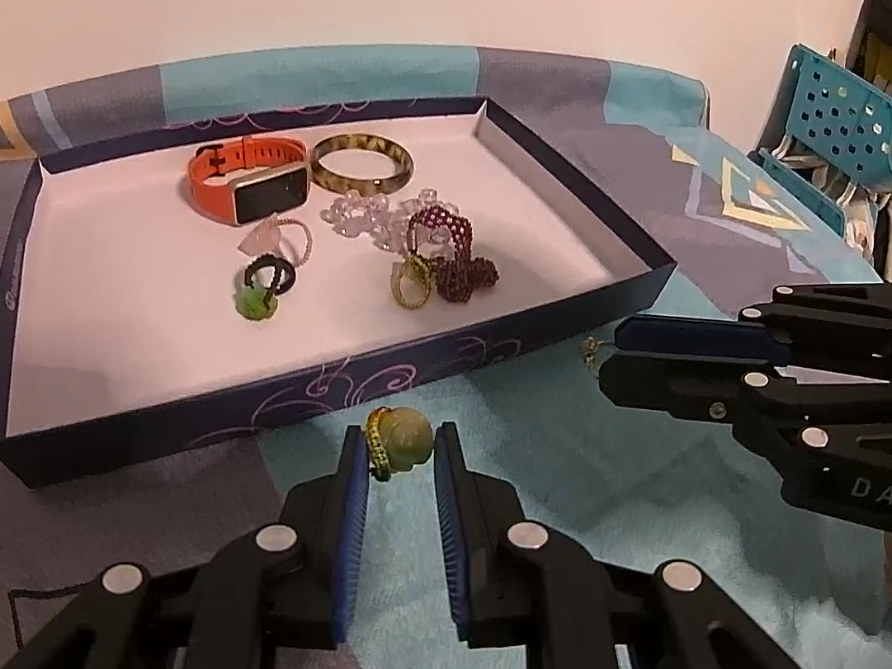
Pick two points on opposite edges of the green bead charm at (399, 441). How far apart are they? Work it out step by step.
Physical size ≈ 1.7 cm
Endpoints: (395, 406), (404, 471)
Size in the image = √((404 - 395)² + (471 - 406)²) = 66 px
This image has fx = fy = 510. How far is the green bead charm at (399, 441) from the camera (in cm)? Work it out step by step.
Depth = focal length × physical size / size in the image = 510 × 1.7 / 66 = 13.1 cm
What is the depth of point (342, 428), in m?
0.18
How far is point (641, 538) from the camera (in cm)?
15.7
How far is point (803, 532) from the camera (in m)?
0.16
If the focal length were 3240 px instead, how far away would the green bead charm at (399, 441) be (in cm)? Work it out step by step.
Depth = focal length × physical size / size in the image = 3240 × 1.7 / 66 = 83.5 cm
